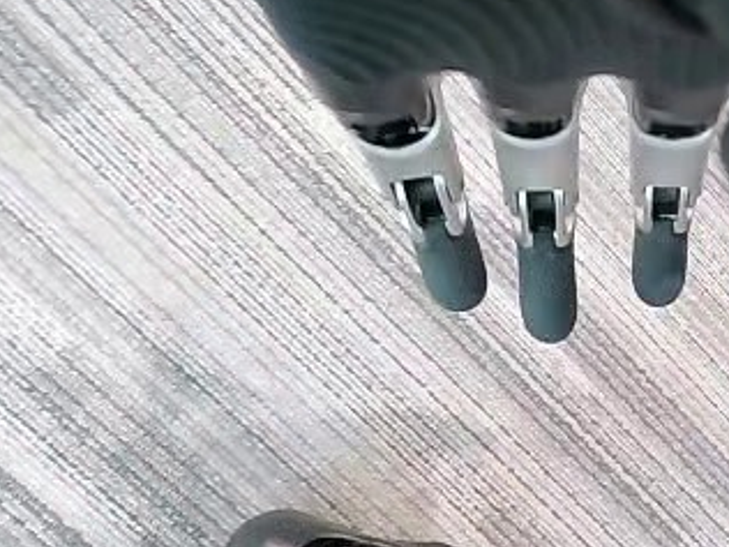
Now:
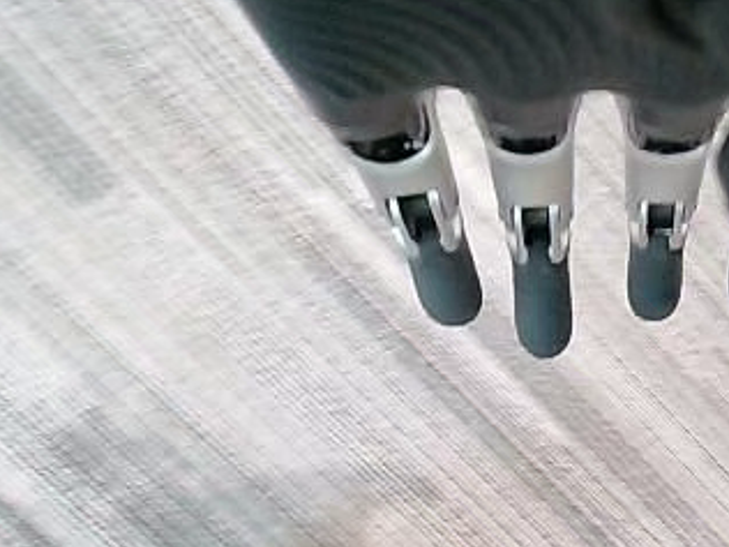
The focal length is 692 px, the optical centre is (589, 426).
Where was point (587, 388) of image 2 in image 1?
[618, 331]
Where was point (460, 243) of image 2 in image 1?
moved
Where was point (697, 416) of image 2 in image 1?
out of view
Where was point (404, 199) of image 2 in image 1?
on the gripper
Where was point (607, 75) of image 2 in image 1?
on the gripper
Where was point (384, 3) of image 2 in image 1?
on the gripper
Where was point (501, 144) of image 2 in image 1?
on the gripper
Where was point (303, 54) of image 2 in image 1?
on the gripper
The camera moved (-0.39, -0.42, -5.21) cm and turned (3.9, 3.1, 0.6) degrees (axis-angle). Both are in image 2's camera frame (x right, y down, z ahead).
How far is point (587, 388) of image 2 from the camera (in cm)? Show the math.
Same point in image 1: (618, 331)
Lens distortion: small
Without the rotation = (618, 331) rotated by (-3.9, -3.1, -0.6) degrees = (580, 379)
Disparity in y = 379 − 388 = -9 px, too small to triangulate
Depth by eye ≈ 50.5 cm
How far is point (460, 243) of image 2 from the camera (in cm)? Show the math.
Same point in image 1: it moved, so can't triangulate
Depth by eye ≈ 16.0 cm
